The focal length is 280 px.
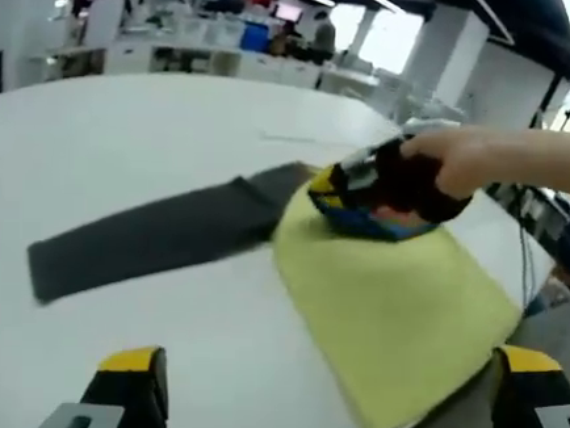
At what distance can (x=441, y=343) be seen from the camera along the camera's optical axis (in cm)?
25.8

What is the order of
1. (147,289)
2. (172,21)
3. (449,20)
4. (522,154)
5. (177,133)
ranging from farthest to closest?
1. (172,21)
2. (449,20)
3. (177,133)
4. (147,289)
5. (522,154)

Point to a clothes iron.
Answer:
(359, 219)

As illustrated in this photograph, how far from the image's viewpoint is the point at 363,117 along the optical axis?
1047 mm

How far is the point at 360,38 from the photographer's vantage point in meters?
6.560

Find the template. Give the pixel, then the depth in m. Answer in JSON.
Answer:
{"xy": [402, 319], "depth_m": 0.279}

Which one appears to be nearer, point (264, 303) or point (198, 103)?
point (264, 303)

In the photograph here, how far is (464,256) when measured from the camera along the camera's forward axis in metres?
0.417

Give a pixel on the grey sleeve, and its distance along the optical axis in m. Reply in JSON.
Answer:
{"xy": [146, 240], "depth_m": 0.283}

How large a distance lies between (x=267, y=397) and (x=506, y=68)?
5.706m

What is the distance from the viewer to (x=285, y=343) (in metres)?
0.232

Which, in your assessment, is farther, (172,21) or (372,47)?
(372,47)

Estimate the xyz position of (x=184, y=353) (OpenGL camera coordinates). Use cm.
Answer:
(-8.8, -11.3, -20.0)

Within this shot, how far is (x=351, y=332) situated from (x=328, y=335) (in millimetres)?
25

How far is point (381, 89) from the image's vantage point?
230.1 centimetres

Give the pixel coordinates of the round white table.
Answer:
(93, 135)

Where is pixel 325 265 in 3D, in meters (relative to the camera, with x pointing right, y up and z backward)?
(0.047, -0.061, -0.323)

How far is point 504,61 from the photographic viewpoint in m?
3.282

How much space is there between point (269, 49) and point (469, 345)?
103.99 inches

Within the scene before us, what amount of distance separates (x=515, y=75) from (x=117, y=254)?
563.9 centimetres

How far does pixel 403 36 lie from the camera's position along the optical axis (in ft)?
17.475
